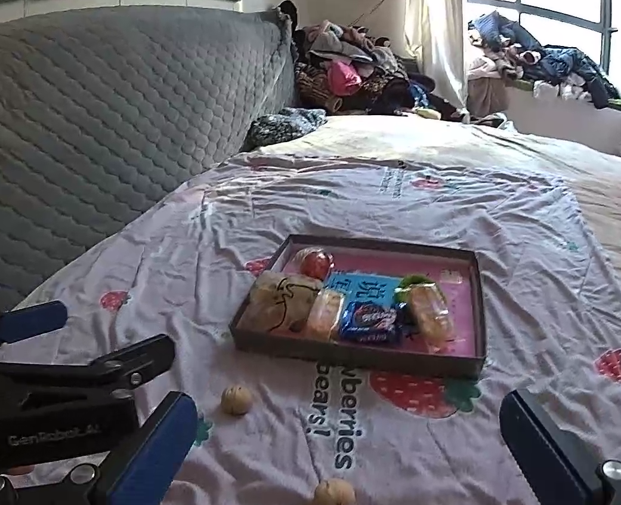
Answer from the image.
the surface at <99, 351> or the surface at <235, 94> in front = the surface at <99, 351>
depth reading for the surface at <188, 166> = 107 cm
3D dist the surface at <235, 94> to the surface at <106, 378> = 135 cm
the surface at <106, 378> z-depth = 12 cm
